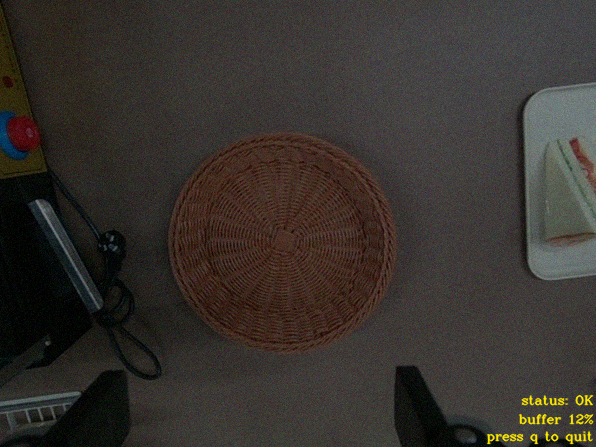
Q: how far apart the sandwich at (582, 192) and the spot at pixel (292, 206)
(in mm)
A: Approximately 368 mm
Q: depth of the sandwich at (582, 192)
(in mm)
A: Approximately 547 mm
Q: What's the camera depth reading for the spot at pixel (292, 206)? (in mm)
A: Approximately 619 mm
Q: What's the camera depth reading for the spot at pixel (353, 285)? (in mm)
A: Approximately 627 mm
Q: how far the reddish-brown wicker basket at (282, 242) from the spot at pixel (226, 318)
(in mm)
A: Approximately 128 mm
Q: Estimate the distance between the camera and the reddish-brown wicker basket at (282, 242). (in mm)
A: Approximately 632 mm
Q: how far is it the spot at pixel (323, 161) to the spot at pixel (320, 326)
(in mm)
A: Approximately 225 mm
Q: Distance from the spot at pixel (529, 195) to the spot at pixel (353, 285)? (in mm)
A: Approximately 271 mm
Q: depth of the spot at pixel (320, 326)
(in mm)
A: Approximately 629 mm
